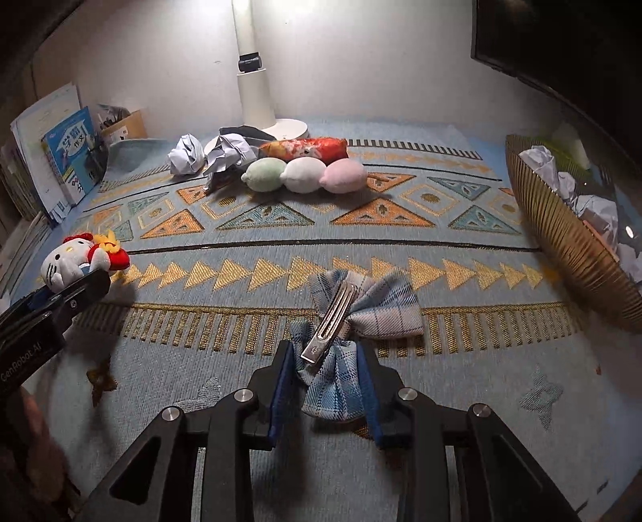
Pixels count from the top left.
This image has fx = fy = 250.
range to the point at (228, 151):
19 cm.
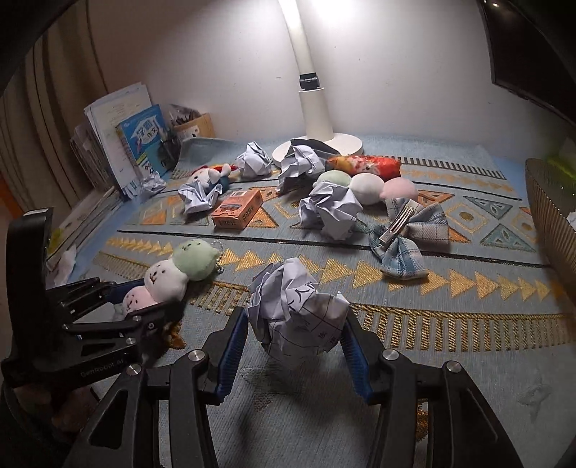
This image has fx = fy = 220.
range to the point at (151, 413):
5 cm.
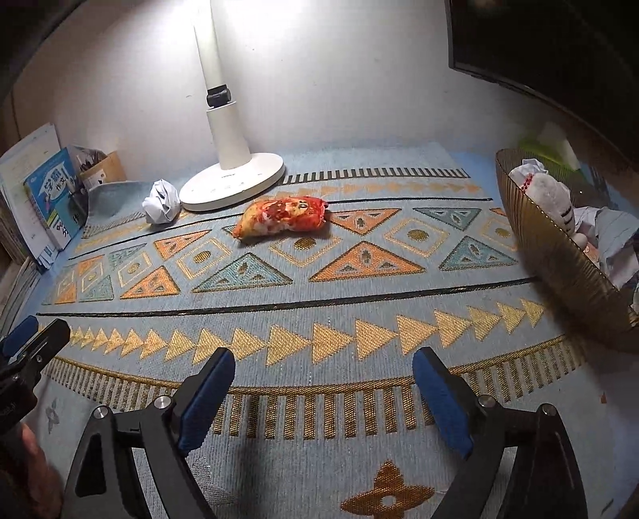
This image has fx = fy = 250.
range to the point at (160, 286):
19 cm.
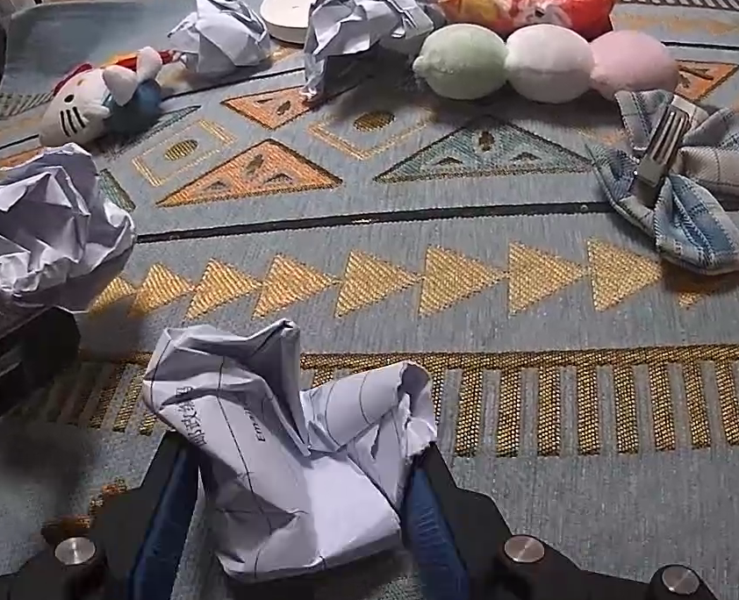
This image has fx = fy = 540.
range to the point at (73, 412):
16 cm.
